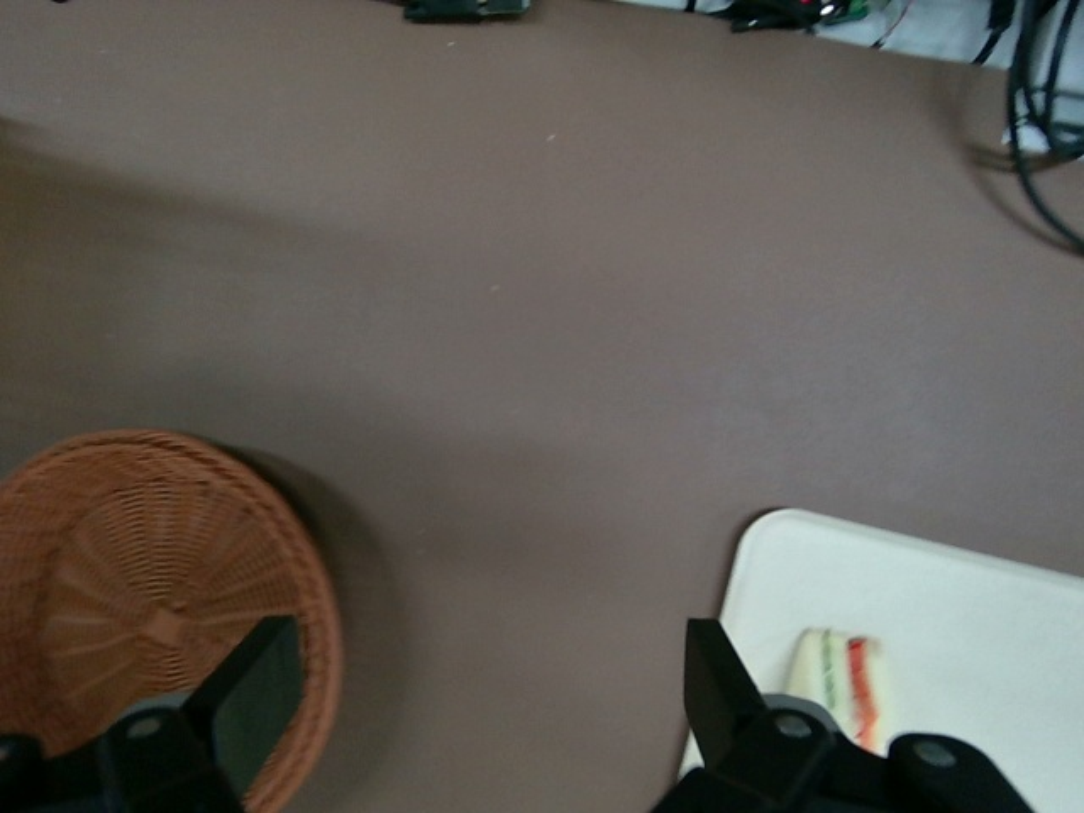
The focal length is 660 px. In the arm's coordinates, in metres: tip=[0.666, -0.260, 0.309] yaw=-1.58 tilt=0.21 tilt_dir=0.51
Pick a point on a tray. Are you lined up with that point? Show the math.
Tray: pixel (915, 627)
Where the gripper would land: (574, 497)
Error right in the image ≈ 0.230 m
Error up in the image ≈ -0.087 m
Image right, in the arm's axes = (cos(yaw), sin(yaw)) = (cos(-1.58), sin(-1.58)) = (-0.009, -1.000)
Image up, in the arm's axes = (-sin(yaw), cos(yaw)) = (1.000, -0.009)
Move = error right × image right + error up × image up = 0.230 × (-0.009, -1.000) + (-0.087) × (1.000, -0.009) = (-0.089, -0.229) m
Target = tip + move = (0.666, -0.260) + (-0.089, -0.229) = (0.577, -0.489) m
Distance to move = √((-0.089)² + (-0.229)²) = 0.246 m
Lined up (within 0.02 m)? 0.246 ≥ 0.02, so no
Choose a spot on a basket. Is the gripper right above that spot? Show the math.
Basket: pixel (136, 591)
Where the gripper would land: (574, 497)
Error right in the image ≈ -0.325 m
Error up in the image ≈ -0.070 m
Image right, in the arm's axes = (cos(yaw), sin(yaw)) = (cos(-1.58), sin(-1.58)) = (-0.009, -1.000)
Image up, in the arm's axes = (-sin(yaw), cos(yaw)) = (1.000, -0.009)
Move = error right × image right + error up × image up = -0.325 × (-0.009, -1.000) + (-0.070) × (1.000, -0.009) = (-0.067, 0.326) m
Target = tip + move = (0.666, -0.260) + (-0.067, 0.326) = (0.599, 0.066) m
Distance to move = √((-0.067)² + 0.326²) = 0.333 m
Lined up (within 0.02 m)? 0.333 ≥ 0.02, so no
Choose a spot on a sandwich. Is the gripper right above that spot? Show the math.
Sandwich: pixel (842, 683)
Where the gripper would land: (574, 497)
Error right in the image ≈ 0.177 m
Error up in the image ≈ -0.120 m
Image right, in the arm's axes = (cos(yaw), sin(yaw)) = (cos(-1.58), sin(-1.58)) = (-0.009, -1.000)
Image up, in the arm's axes = (-sin(yaw), cos(yaw)) = (1.000, -0.009)
Move = error right × image right + error up × image up = 0.177 × (-0.009, -1.000) + (-0.120) × (1.000, -0.009) = (-0.122, -0.176) m
Target = tip + move = (0.666, -0.260) + (-0.122, -0.176) = (0.544, -0.436) m
Distance to move = √((-0.122)² + (-0.176)²) = 0.214 m
Lined up (within 0.02 m)? 0.214 ≥ 0.02, so no
